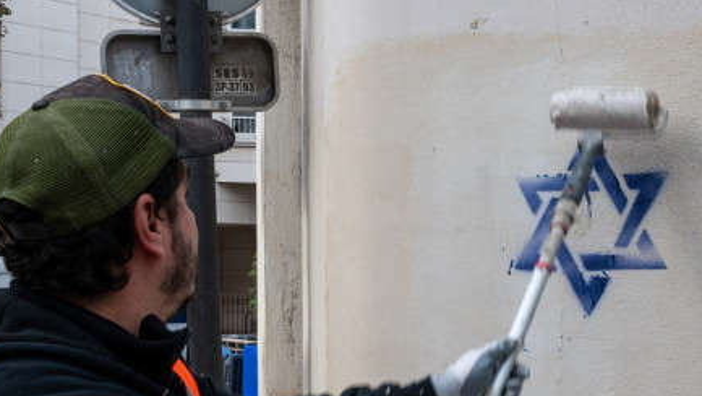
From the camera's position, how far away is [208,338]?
3.00 m

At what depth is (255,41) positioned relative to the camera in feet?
10.9

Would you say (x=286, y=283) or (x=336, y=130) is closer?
(x=336, y=130)

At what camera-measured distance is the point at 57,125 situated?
176 cm

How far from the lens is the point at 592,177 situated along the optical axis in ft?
10.0

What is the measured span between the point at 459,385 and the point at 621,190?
2.82 ft

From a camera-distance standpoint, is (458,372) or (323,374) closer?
(458,372)

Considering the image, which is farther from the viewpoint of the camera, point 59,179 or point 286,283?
point 286,283

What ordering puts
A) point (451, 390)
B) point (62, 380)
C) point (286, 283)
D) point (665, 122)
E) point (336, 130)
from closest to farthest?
1. point (62, 380)
2. point (451, 390)
3. point (665, 122)
4. point (336, 130)
5. point (286, 283)

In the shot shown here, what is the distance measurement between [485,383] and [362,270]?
950mm

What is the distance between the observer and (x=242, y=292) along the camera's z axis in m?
23.7

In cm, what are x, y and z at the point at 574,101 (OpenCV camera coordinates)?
(55, -24, 284)

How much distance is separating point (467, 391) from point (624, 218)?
815 mm

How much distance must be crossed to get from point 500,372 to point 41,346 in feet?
3.72

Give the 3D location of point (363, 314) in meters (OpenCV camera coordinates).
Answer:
(0.04, 0.34, 3.38)

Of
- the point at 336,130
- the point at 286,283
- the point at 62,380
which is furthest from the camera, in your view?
the point at 286,283

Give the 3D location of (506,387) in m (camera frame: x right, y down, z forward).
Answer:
(0.34, 0.41, 2.49)

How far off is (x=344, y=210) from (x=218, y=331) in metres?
0.59

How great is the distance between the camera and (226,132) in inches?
84.4

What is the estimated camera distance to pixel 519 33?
319cm

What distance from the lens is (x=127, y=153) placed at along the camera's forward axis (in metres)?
1.78

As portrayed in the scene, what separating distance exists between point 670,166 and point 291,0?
3726mm

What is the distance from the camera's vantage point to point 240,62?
3294mm
